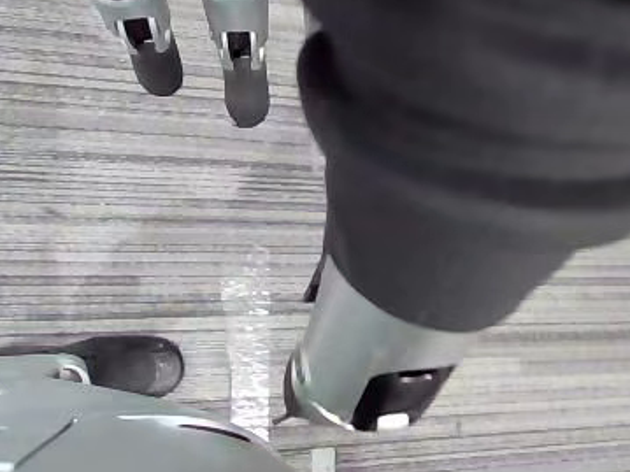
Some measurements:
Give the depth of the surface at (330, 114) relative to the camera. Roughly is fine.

I'd estimate 72mm.

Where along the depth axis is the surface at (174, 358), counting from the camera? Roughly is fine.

About 593mm from the camera.

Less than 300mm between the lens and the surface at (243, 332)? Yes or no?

No

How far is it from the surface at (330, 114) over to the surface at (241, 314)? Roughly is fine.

Straight line: 562mm.

